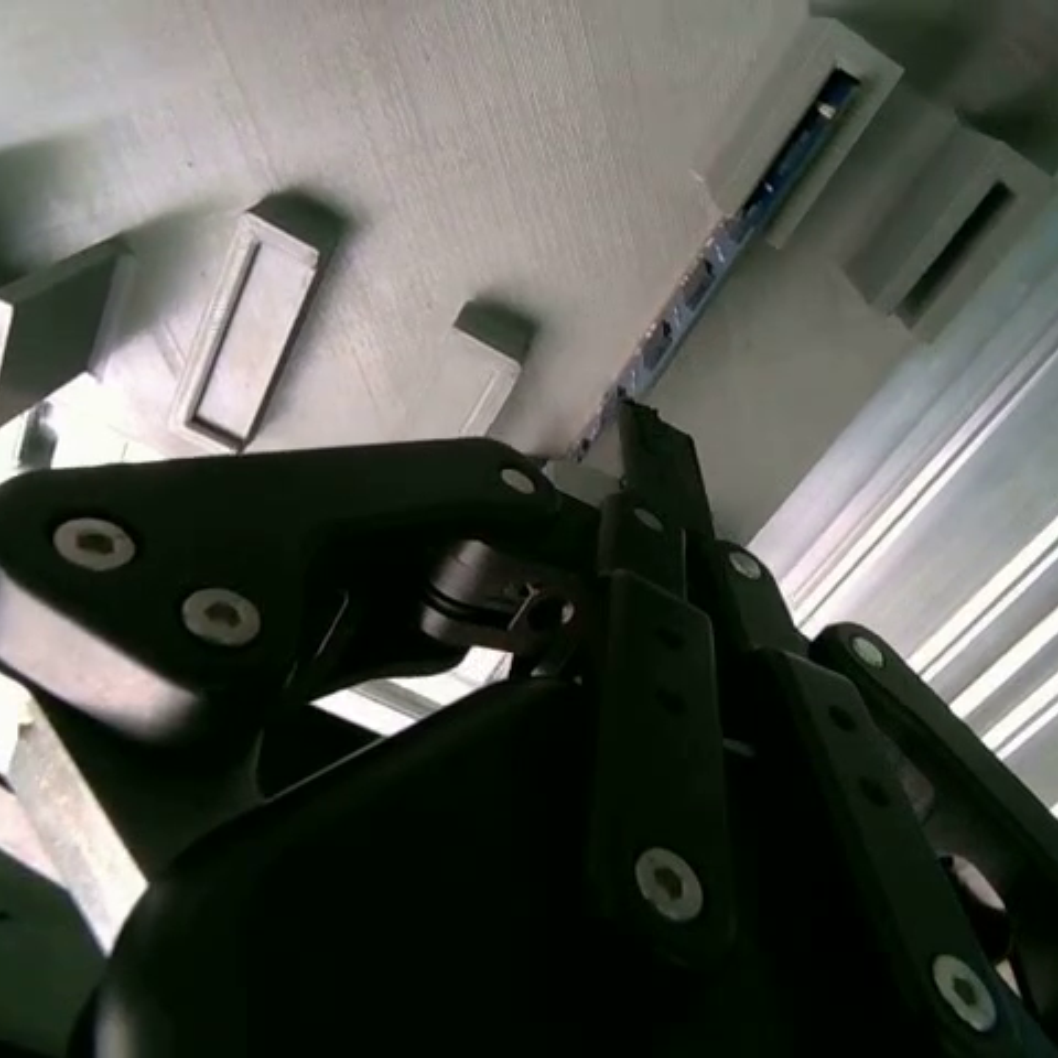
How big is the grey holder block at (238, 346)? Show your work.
True size ≈ 5.9 cm
Edges: (198, 440), (302, 202)
Apparent size = √((302 − 198)² + (440 − 202)²) = 260 px
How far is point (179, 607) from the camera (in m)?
0.074
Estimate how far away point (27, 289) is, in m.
0.163
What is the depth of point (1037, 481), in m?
0.215
